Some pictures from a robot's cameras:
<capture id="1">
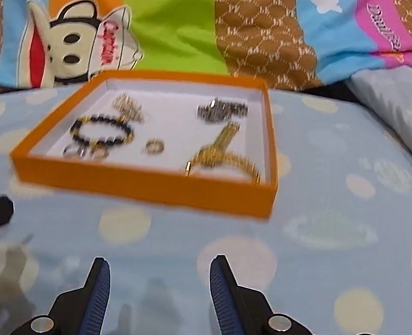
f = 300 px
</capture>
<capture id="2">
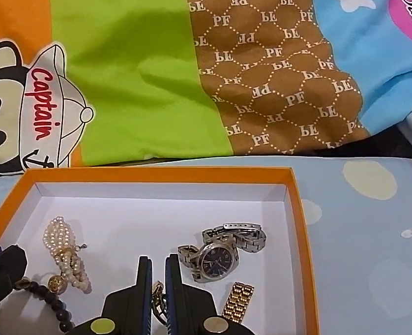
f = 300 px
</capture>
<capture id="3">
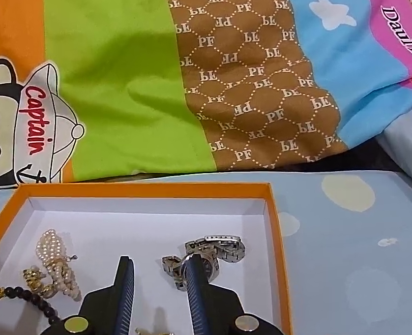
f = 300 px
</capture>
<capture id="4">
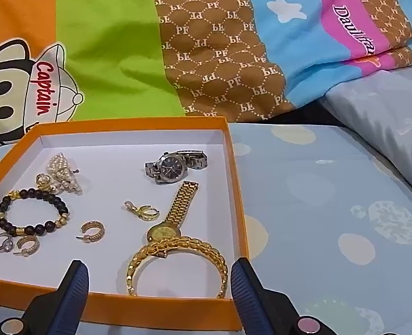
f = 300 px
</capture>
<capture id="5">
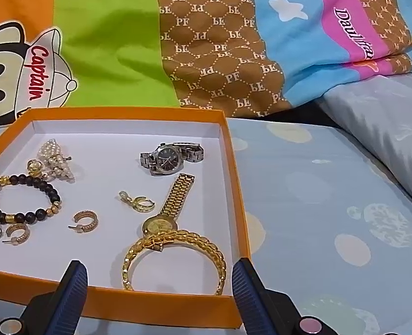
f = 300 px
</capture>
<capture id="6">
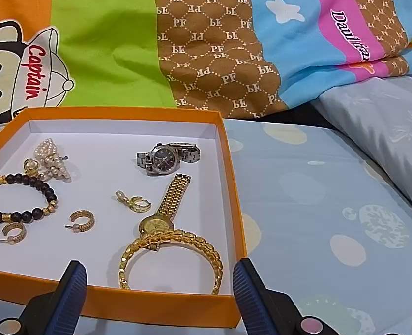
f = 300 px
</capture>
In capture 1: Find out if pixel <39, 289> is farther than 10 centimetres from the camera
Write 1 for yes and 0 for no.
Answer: 1
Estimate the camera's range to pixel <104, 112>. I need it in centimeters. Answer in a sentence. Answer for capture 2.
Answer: Its depth is about 31.4 centimetres.
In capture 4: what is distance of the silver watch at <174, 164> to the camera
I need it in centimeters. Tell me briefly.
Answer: 25.8 centimetres, roughly.
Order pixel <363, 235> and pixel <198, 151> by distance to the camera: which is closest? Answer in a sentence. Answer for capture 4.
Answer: That's pixel <363, 235>.
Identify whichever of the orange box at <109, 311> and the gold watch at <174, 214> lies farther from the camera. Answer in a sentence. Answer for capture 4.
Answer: The gold watch is more distant.
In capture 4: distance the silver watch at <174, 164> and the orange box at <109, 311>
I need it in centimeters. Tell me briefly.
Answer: Approximately 14.6 centimetres.
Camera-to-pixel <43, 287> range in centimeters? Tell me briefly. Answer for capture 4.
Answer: Maybe 12.9 centimetres.
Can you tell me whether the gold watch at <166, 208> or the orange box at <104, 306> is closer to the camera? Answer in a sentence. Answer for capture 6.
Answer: That's the orange box.
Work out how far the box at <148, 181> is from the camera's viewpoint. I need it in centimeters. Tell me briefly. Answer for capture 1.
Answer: 20.5 centimetres, roughly.
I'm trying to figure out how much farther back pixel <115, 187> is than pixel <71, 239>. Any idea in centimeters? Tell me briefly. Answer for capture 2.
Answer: Around 3.1 centimetres deeper.
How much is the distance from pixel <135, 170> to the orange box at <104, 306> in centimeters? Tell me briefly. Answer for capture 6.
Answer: Around 14.0 centimetres.
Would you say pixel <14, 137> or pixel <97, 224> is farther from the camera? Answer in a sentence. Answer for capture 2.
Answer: Pixel <14, 137> is the farther one.
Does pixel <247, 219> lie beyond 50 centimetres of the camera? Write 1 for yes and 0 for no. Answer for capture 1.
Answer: 0
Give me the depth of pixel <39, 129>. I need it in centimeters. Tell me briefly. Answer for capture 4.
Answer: 29.9 centimetres.
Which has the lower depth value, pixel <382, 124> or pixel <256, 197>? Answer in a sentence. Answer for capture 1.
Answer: Pixel <256, 197> is closest.
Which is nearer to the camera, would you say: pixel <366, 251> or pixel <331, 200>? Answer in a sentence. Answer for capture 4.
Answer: Pixel <366, 251> is closer to the camera.
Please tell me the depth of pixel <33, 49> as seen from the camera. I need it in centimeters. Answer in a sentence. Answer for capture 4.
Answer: It's 36.6 centimetres away.
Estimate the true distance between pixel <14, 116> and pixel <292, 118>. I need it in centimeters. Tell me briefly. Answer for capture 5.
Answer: roughly 36.6 centimetres
